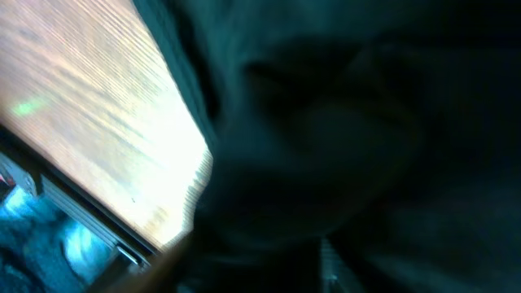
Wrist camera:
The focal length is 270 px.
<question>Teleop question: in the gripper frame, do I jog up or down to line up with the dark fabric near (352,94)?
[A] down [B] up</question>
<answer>[B] up</answer>
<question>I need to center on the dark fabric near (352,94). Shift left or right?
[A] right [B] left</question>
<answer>[A] right</answer>
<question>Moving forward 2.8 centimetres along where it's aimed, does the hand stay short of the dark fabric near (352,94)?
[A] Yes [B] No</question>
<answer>[A] Yes</answer>
